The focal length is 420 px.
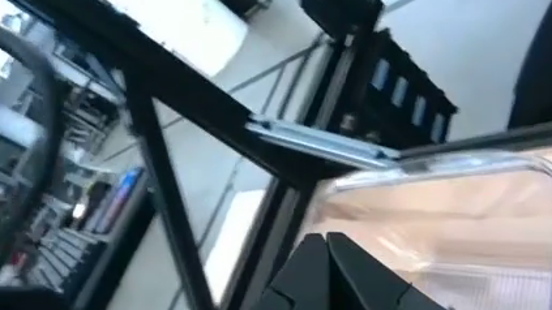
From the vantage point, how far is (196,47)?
4.206m

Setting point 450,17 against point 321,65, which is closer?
point 321,65

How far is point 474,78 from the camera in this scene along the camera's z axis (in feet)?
5.325

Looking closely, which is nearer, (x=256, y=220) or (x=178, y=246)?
(x=178, y=246)

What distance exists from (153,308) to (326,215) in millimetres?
2392

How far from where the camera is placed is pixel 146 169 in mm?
389

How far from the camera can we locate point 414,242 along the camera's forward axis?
0.328 m

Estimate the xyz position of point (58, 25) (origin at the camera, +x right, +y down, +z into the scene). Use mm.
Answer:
(-178, -106, 353)

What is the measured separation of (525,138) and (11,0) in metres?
0.409

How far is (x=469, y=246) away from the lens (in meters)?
0.289

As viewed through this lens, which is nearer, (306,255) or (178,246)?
(306,255)

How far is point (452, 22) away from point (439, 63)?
239mm

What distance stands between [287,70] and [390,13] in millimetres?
925

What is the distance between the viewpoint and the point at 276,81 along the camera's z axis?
3.214 meters

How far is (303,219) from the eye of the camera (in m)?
0.458

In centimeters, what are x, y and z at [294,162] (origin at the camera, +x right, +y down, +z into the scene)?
(2.0, 0.8, 46.0)

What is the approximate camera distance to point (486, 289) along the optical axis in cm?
26.2

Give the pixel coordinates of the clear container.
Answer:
(479,231)
